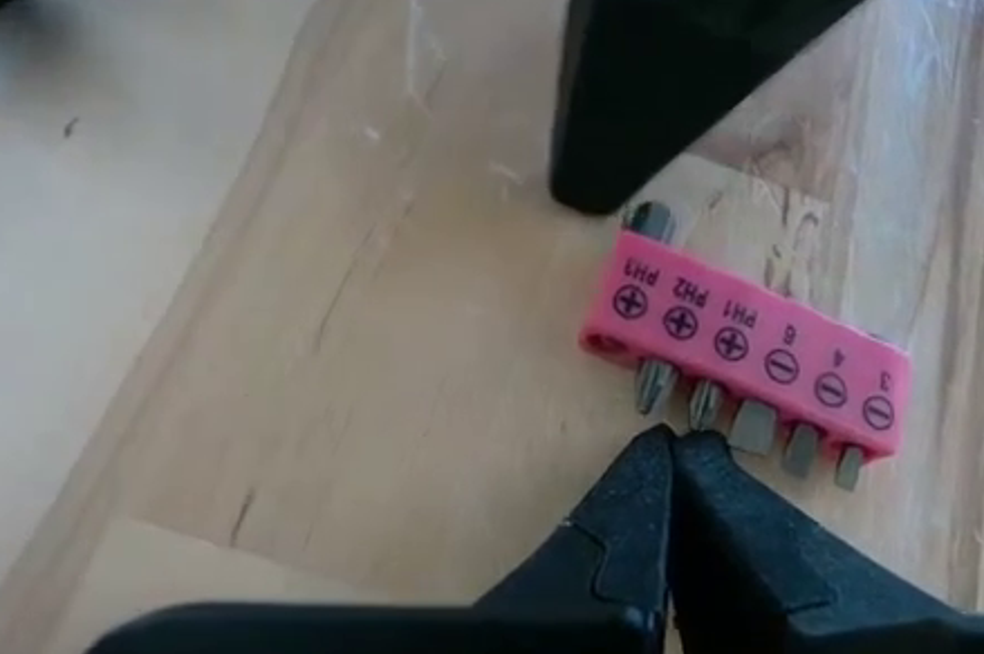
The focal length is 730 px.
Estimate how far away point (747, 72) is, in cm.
9.3
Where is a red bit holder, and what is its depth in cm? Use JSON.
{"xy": [678, 314], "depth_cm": 10.0}
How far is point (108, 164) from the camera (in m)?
0.099
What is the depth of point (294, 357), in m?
0.096
